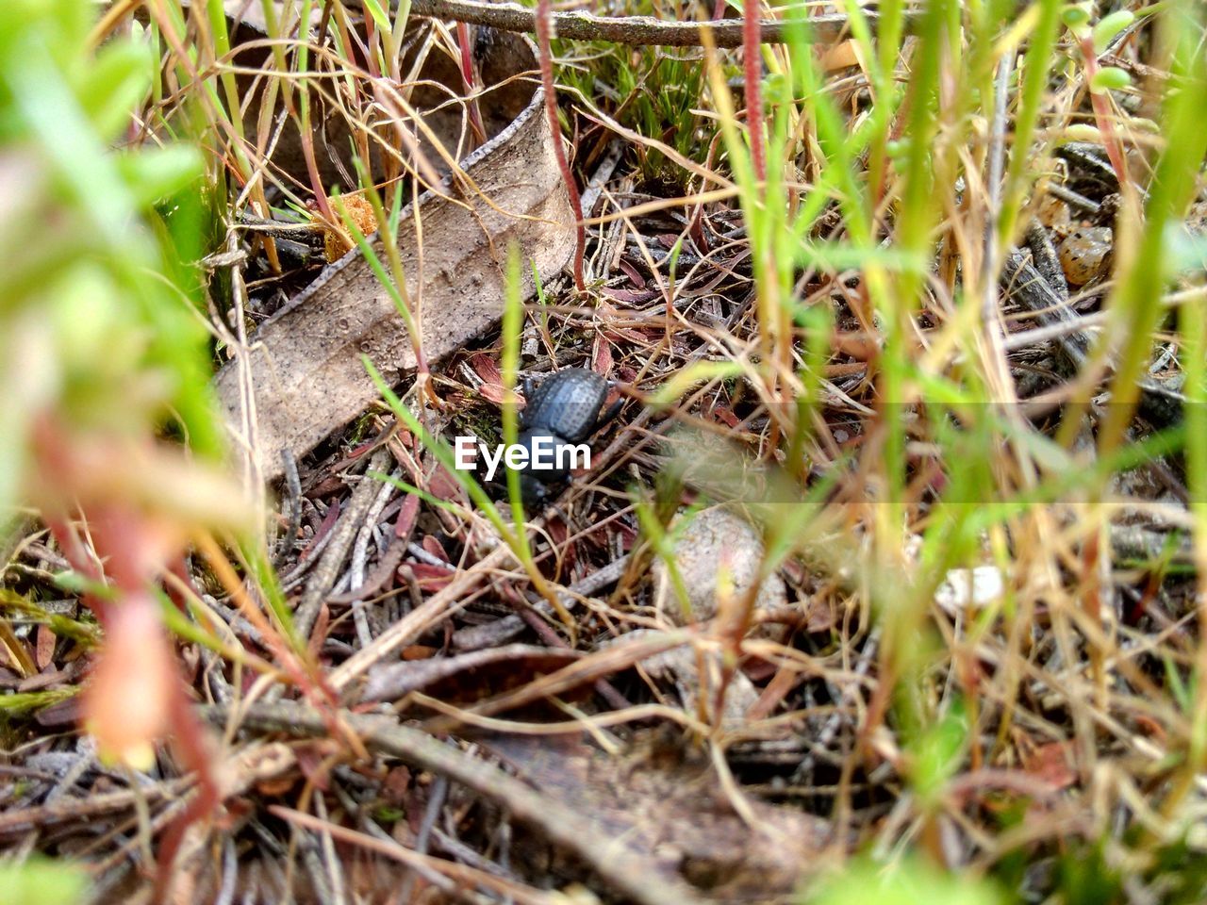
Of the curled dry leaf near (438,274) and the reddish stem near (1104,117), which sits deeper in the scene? the curled dry leaf
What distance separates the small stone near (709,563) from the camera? ~13.2 centimeters
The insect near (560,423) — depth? ~15.2 centimeters
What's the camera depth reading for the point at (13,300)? ~7.7 centimeters
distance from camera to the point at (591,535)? ~14.2 centimeters
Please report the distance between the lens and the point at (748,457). ~14.4 centimeters
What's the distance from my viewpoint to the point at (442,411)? ~15.7 centimeters
